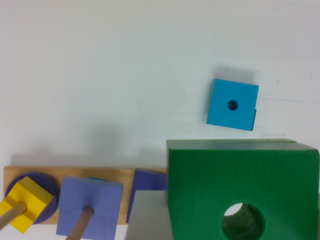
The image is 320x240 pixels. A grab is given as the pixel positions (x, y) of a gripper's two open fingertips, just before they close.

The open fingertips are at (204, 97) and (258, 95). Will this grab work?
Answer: Yes

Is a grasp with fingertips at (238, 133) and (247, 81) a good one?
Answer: Yes

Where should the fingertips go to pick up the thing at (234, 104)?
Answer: [[203, 100], [258, 109]]

